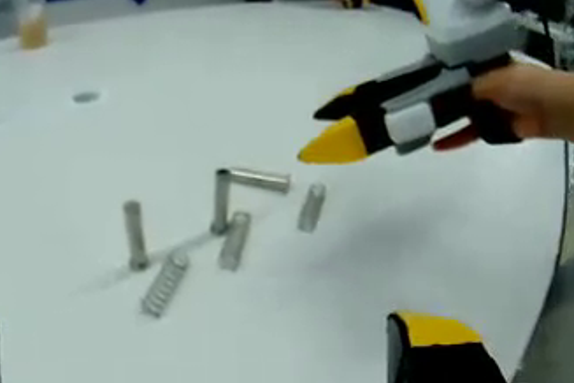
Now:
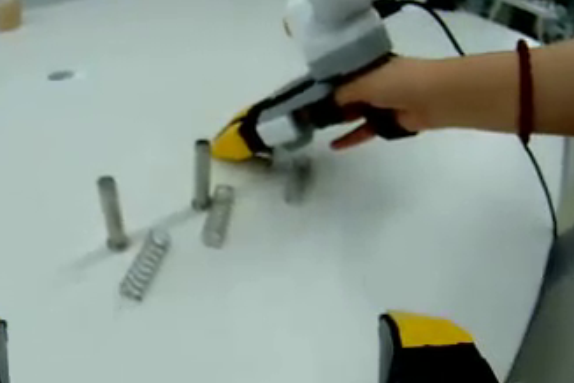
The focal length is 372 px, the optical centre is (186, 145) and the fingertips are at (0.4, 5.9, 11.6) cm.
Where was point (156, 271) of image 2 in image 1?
[175, 290]
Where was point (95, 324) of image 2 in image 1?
[112, 338]
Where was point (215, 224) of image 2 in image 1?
[231, 247]
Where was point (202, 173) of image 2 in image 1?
[221, 200]
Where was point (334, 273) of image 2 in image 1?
[347, 297]
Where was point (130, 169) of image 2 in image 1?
[154, 194]
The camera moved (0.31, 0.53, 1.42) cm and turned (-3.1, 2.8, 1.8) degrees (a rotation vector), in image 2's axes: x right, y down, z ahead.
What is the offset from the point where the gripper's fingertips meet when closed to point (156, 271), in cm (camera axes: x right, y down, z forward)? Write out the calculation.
In image 1: (175, 290)
Lens distortion: small
Without the rotation = (175, 290) rotated by (3.1, -2.8, -1.8) degrees = (161, 268)
Shift in x = 161 - 156 = 5 px, too small to triangulate
Depth ≈ 23.7 cm
Right of the camera ≈ -2.0 cm
Down from the camera ≈ 8.3 cm
From the fingertips = (right, down, depth) - fingertips = (-2.0, 8.3, 23.7) - (0.4, 5.9, 11.6) = (-2.4, 2.4, 12.1) cm
Would the fingertips close on that exact spot? no
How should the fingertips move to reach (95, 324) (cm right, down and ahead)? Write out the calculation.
In image 1: (112, 338)
Lens distortion: too large to triangulate
Depth ≈ 20.2 cm
Right of the camera ≈ -5.5 cm
Down from the camera ≈ 10.8 cm
From the fingertips = (right, down, depth) - fingertips = (-5.5, 10.8, 20.2) - (0.4, 5.9, 11.6) = (-5.9, 4.9, 8.6) cm
Would the fingertips close on that exact spot? no
